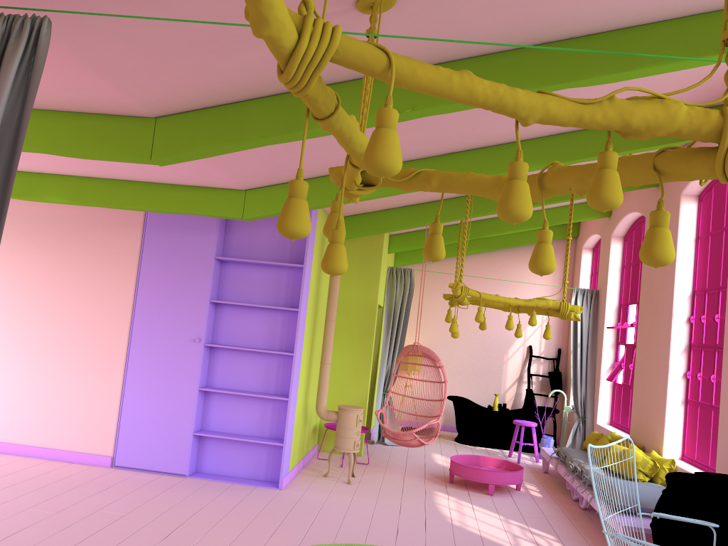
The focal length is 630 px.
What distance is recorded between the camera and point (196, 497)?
19.6ft

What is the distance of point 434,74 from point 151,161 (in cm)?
278

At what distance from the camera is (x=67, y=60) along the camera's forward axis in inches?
125

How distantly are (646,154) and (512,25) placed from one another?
5.85ft

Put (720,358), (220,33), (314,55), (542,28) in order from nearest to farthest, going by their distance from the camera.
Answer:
(314,55) < (220,33) < (542,28) < (720,358)

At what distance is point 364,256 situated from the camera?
8853mm

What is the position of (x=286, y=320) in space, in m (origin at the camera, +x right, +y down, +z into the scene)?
(-0.84, 0.45, 6.90)

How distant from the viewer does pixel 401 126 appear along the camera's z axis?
4871 mm

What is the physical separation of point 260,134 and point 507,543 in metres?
4.10

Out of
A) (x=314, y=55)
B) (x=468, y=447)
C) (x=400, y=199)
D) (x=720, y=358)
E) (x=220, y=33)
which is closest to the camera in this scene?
(x=314, y=55)

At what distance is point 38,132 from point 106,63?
45.1 inches

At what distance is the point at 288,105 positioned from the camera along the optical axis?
12.8ft

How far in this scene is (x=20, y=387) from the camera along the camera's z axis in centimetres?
687

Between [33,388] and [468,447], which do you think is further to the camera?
[468,447]

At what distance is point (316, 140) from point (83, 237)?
3.47 meters

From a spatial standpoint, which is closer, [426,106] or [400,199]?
[426,106]

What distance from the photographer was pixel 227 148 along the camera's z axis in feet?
13.0

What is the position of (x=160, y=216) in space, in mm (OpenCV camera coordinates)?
(-2217, -695, 6863)

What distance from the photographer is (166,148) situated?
395cm

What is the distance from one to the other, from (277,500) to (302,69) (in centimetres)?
531

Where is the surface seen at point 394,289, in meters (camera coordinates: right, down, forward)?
(0.49, 0.15, 10.13)

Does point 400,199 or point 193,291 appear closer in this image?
point 193,291

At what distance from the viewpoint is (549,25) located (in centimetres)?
356
